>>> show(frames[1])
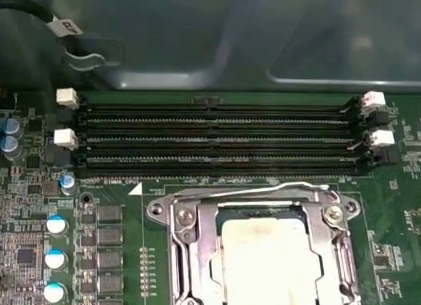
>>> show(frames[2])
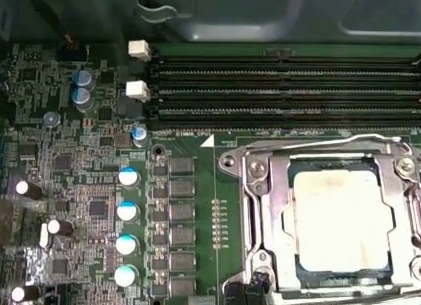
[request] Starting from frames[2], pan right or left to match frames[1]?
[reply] right
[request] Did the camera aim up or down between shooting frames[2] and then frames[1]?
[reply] up
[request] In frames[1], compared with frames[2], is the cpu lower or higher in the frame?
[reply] lower
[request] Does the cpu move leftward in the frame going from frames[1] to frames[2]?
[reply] no
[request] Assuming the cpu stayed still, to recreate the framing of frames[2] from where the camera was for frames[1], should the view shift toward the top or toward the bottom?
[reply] toward the bottom
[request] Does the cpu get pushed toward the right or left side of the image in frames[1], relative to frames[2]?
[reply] left
